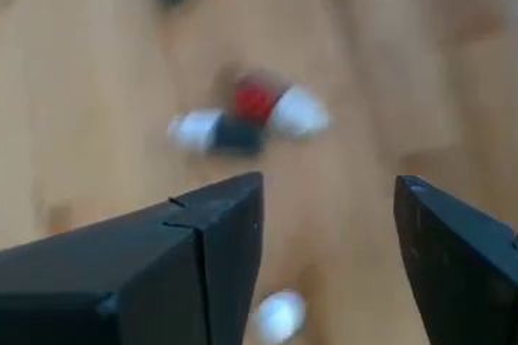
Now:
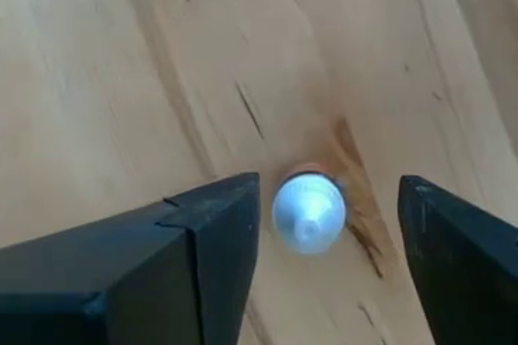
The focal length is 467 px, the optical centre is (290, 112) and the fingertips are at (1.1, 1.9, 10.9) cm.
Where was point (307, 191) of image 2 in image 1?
[279, 304]
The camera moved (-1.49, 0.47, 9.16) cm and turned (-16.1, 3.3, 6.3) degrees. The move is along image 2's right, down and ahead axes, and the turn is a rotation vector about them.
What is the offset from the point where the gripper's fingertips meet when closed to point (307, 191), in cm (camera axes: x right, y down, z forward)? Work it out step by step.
In image 1: (279, 304)
Lens distortion: small
Without the rotation = (279, 304) rotated by (16.1, -3.3, -6.3) degrees = (266, 165)
Shift in x = 266 - 307 = -41 px
Pixels from centre = 266 - 290 = -24 px
Depth = (focal length * move right - pixels from centre * move ahead) / shift = (467 * (-1.49) - (-24) * 9.16) / (-41) = (-695.83 - (-219.84)) / (-41) = -475.99 / (-41) = 11.6 cm
Right of the camera = (x - centre x) * depth / focal length = (307 - 290) * 11.6 / 467 = 0.4 cm
Down from the camera = (y - centre y) * depth / focal length = (191 - 112) * 11.6 / 467 = 2.0 cm
From the fingertips = (right, down, depth) - fingertips = (0.4, 2.0, 11.6) - (1.1, 1.9, 10.9) = (-0.7, 0.1, 0.7) cm
Would closing now pinch that exact spot? maybe
